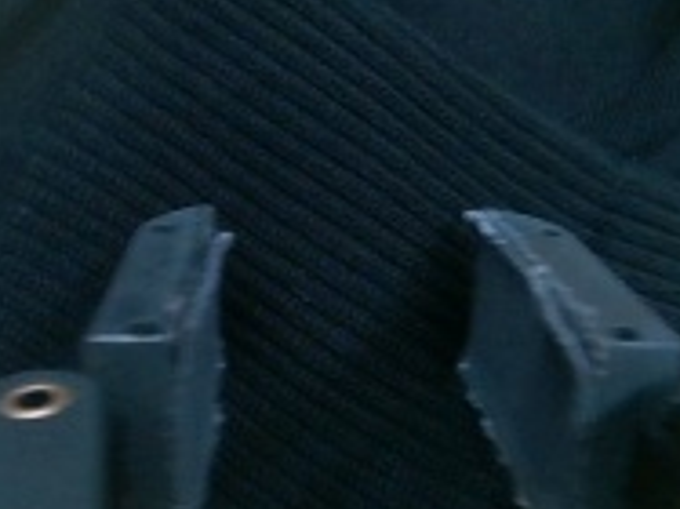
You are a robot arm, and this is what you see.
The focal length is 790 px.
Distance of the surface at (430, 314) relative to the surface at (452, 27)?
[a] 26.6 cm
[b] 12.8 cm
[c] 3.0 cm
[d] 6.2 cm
[d]
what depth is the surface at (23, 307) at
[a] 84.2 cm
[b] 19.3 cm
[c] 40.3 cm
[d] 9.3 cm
[d]
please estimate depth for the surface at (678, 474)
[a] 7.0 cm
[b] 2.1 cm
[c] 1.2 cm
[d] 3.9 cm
[a]
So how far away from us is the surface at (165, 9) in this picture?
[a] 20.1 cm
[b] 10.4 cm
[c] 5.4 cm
[b]
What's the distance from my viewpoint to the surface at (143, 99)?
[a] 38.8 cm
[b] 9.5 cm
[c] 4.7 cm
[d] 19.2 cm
[b]
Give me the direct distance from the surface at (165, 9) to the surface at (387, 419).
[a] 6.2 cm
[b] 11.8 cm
[a]
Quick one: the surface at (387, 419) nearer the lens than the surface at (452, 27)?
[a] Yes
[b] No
[a]
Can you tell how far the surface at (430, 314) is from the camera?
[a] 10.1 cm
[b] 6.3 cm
[a]
